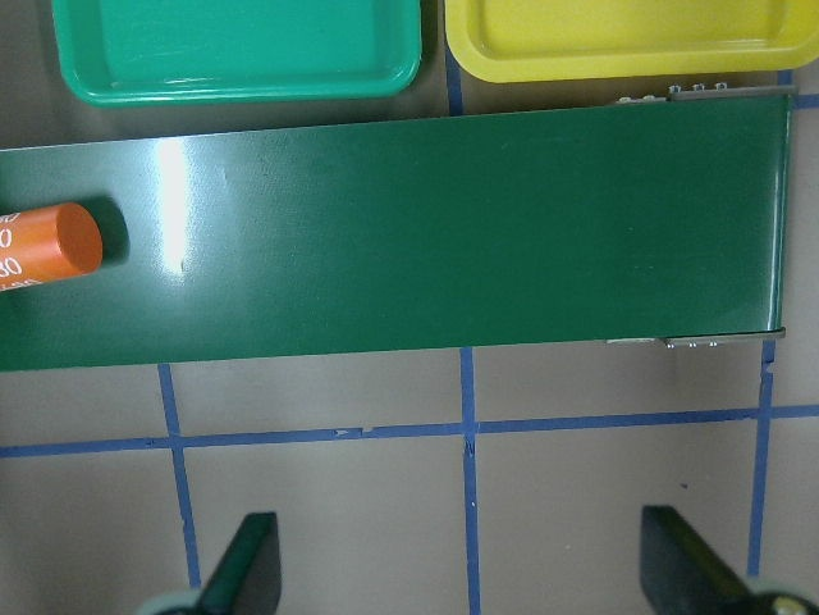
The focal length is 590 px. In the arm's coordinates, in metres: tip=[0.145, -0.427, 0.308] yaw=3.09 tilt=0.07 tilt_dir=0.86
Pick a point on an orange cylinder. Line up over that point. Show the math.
Orange cylinder: at (49, 244)
Going straight down, the gripper lands at: (446, 342)
Gap right in the image: about -0.243 m
Gap up in the image: about 0.071 m
Image right, in the arm's axes = (cos(yaw), sin(yaw)) = (cos(3.09), sin(3.09)) = (-0.999, 0.052)
Image up, in the arm's axes = (-sin(yaw), cos(yaw)) = (-0.052, -0.999)
Move = gap right * image right + gap up * image up = -0.243 * (-0.999, 0.052) + 0.071 * (-0.052, -0.999) = (0.239, -0.084) m
Goal = tip + move = (0.145, -0.427) + (0.239, -0.084) = (0.384, -0.511) m
Length of the move = sqrt(0.239^2 + (-0.084)^2) = 0.253 m
Lined up before moving (within 0.02 m)? 0.253 >= 0.02, so no
